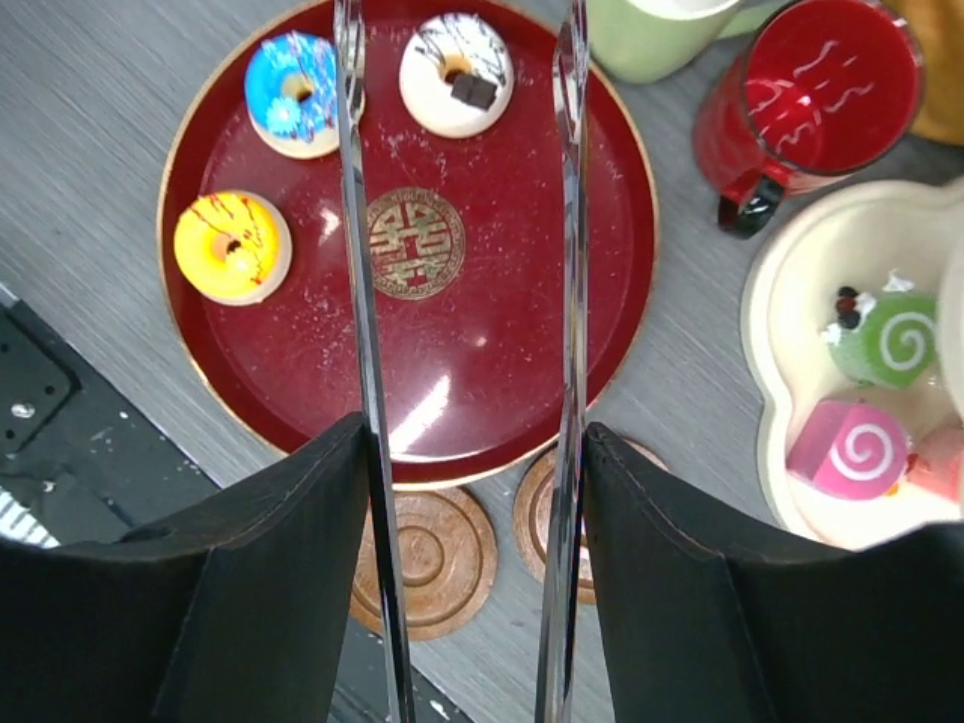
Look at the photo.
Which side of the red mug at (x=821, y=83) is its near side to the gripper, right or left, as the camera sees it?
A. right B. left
B
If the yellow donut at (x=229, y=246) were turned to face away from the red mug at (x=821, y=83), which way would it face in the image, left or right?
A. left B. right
A
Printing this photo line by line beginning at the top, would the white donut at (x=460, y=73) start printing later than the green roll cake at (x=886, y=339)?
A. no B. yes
A
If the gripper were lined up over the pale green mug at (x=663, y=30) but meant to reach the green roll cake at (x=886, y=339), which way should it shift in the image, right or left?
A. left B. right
B
